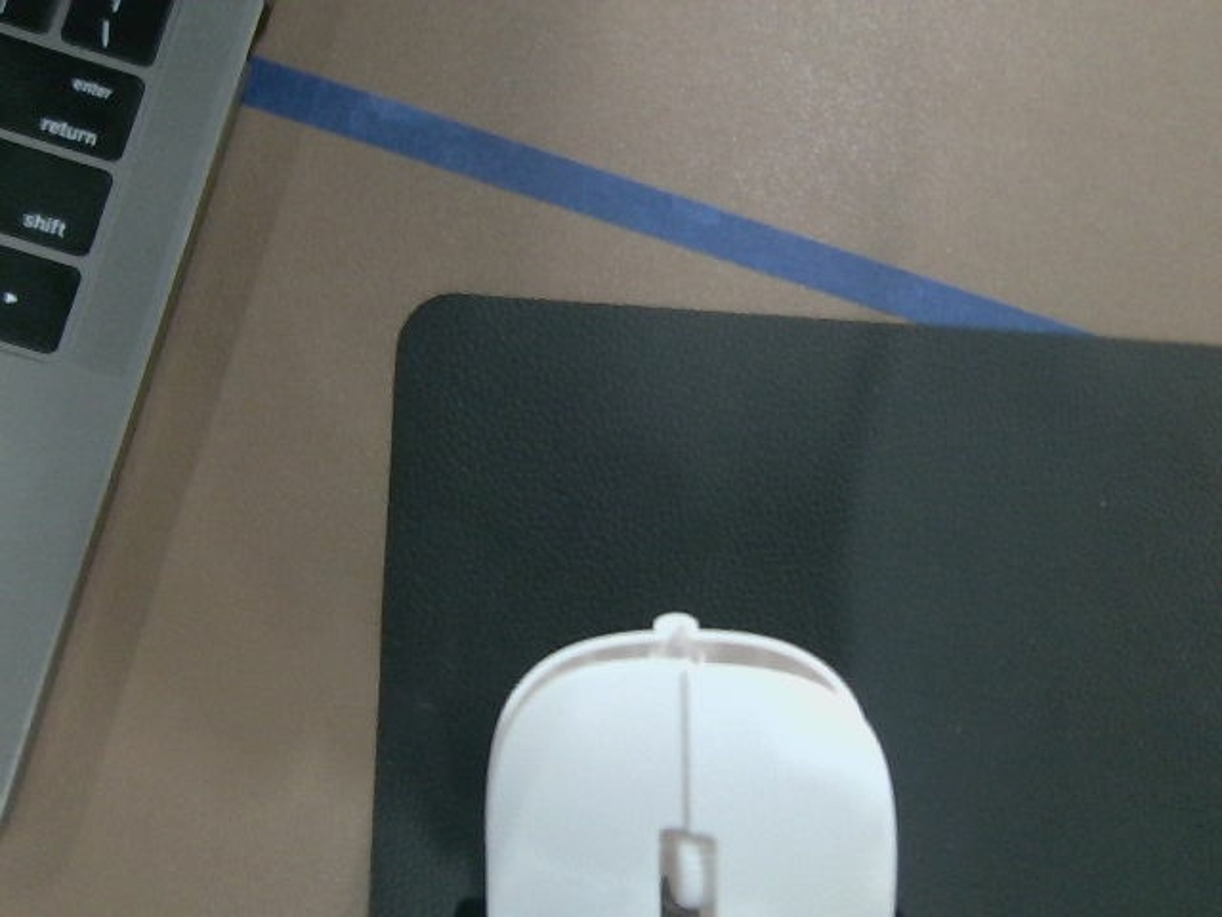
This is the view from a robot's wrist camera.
1. Suppose a detector swapped the horizontal pixel positions of the blue tape cross and the laptop, with x growing rightward. Would the x-value it gives the laptop be too large or too small?
Too large.
2. Scanning the picture right to left like Arabic text, which would you reach first, the laptop or the blue tape cross?
The blue tape cross.
